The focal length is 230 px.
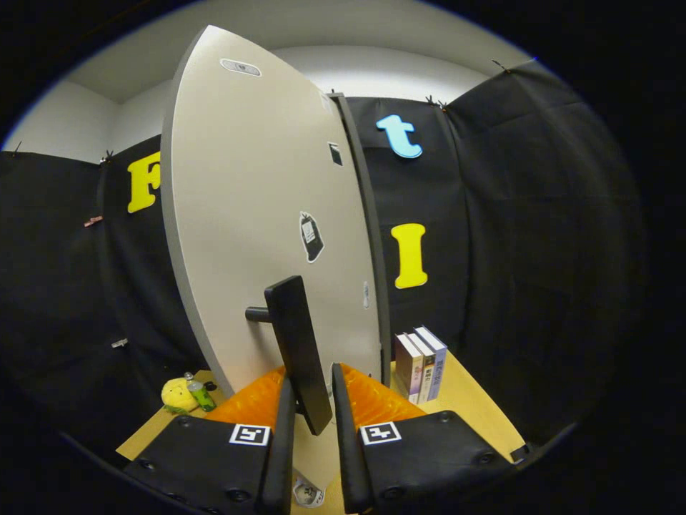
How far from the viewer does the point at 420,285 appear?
96.9 centimetres

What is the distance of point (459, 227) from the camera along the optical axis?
0.948 metres

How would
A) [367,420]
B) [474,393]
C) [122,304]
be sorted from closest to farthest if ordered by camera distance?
[367,420]
[474,393]
[122,304]

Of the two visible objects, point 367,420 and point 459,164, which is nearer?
point 367,420

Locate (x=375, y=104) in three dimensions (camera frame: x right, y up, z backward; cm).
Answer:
(17.5, 80.4, -85.3)

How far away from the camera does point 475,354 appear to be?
960mm

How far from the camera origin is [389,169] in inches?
35.36

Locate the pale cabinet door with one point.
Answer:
(260,236)

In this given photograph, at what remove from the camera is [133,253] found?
69.1 centimetres

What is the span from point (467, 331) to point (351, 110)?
1314 millimetres

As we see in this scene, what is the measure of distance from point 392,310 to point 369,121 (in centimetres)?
95.4

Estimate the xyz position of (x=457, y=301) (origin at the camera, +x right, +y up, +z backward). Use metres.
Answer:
(0.542, -0.226, -0.988)

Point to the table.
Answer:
(467,400)

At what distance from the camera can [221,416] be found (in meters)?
0.065

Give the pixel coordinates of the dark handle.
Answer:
(297, 350)

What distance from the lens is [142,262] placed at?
0.705 metres

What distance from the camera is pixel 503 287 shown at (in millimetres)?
861

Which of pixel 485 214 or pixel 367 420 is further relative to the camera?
pixel 485 214

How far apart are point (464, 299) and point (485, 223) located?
0.410m

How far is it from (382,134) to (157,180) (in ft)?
3.218

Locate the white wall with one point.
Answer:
(310, 68)
